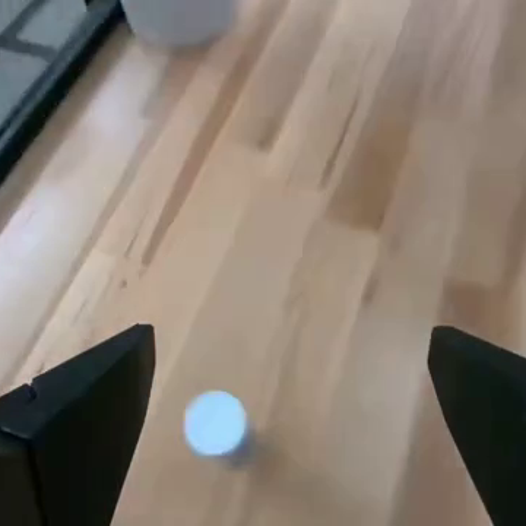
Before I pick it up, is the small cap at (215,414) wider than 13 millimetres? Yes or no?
yes

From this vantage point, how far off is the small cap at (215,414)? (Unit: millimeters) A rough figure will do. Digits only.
207

